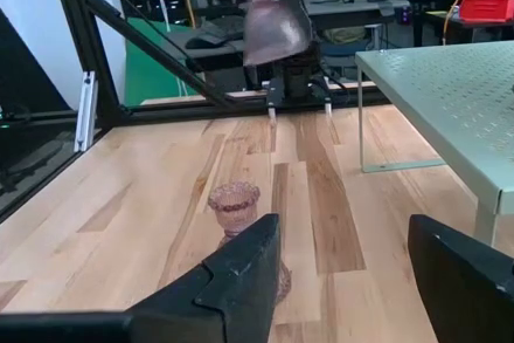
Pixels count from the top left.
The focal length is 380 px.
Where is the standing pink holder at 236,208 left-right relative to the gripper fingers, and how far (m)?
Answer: Best guess: 0.067 m left.
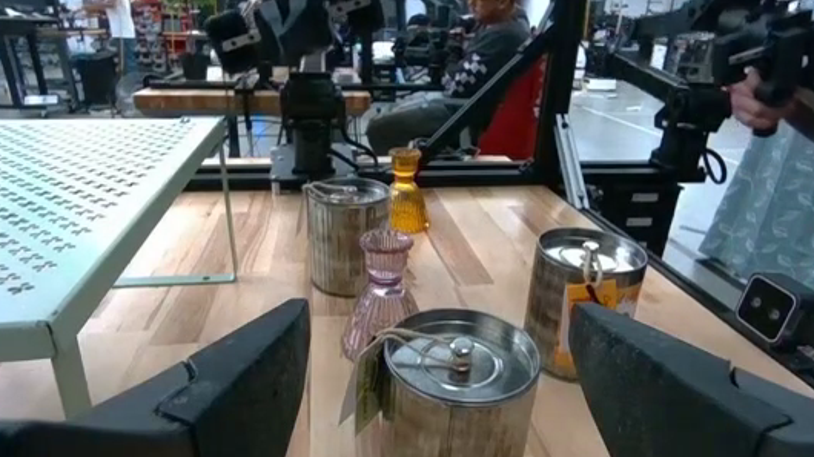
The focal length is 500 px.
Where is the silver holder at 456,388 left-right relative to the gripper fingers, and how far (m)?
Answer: Best guess: 0.017 m right.
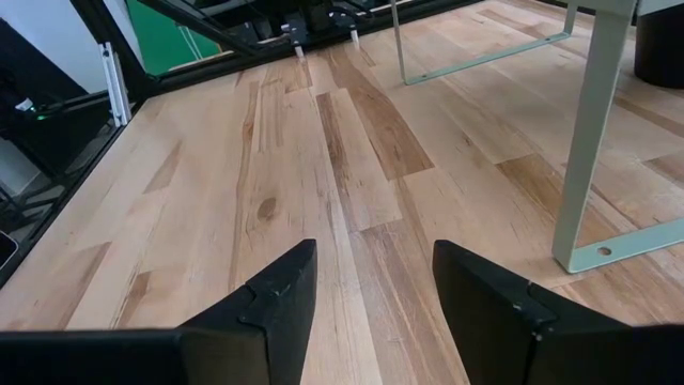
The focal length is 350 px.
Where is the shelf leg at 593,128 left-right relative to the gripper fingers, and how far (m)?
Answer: Best guess: 0.093 m right.
